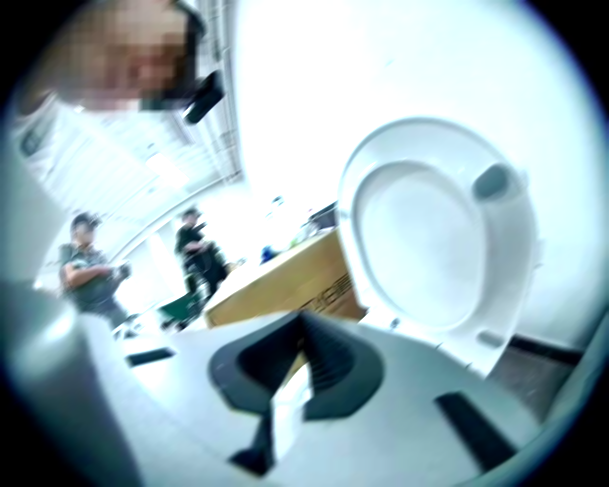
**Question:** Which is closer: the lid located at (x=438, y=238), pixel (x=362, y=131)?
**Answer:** lid located at (x=438, y=238)

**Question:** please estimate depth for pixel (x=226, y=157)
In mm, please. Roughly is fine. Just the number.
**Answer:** 2490

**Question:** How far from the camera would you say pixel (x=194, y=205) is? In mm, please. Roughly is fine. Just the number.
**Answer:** 3347

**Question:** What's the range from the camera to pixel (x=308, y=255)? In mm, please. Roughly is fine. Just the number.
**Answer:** 545

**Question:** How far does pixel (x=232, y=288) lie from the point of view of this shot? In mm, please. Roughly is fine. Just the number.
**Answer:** 523

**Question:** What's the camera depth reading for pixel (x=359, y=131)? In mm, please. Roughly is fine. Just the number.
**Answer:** 436

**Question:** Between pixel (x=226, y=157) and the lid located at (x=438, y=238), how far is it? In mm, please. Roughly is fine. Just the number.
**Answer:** 3385

